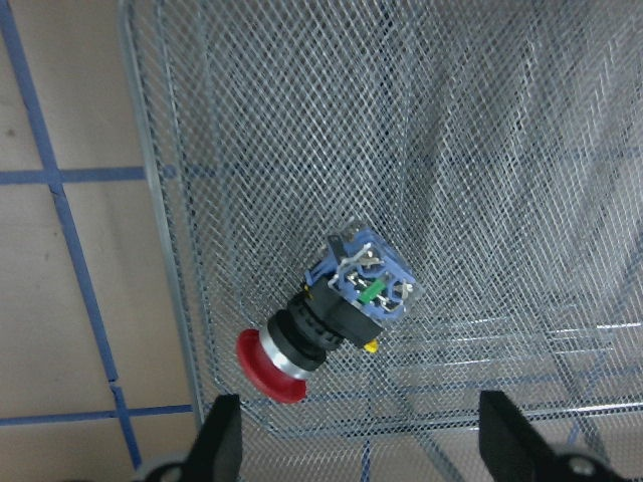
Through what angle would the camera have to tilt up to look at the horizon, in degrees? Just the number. 61
